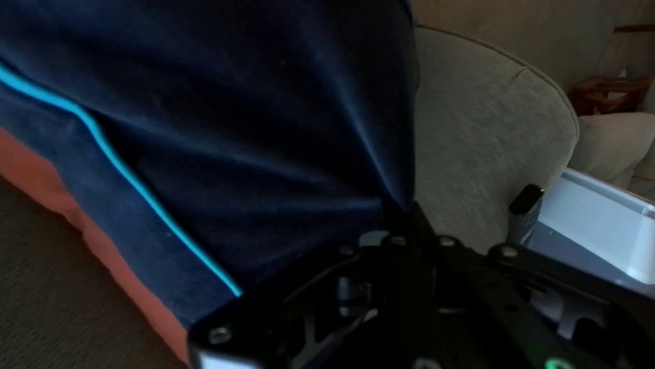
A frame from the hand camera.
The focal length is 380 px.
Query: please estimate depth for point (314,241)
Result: 165 millimetres
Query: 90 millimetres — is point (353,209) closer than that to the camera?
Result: no
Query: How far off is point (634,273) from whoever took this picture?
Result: 597 millimetres
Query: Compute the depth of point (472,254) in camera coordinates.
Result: 121 millimetres
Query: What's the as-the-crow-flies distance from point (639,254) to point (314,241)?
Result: 666 millimetres
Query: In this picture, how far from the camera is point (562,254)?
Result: 696 millimetres
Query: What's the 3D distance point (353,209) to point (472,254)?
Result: 52 millimetres
